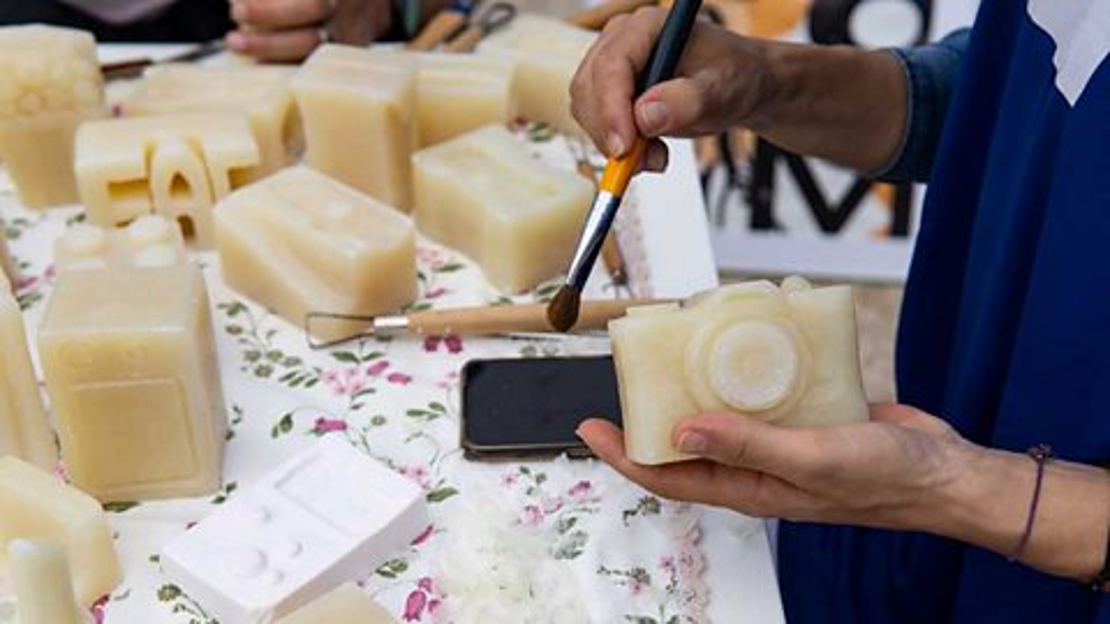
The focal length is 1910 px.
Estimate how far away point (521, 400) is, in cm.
99.4
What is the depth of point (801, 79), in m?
1.074
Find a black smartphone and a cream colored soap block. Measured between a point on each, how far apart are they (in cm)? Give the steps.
Black smartphone: pixel (535, 405), depth: about 99.0 cm
Cream colored soap block: pixel (132, 366), depth: about 91.5 cm
Offset in the image plane: about 19.3 cm
Depth offset = 99.0 - 91.5 = 7.5 cm
Straight-line distance = sqrt(offset in the image plane^2 + depth offset^2) = sqrt(19.3^2 + 7.5^2) = 20.7 cm
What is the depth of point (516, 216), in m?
1.074
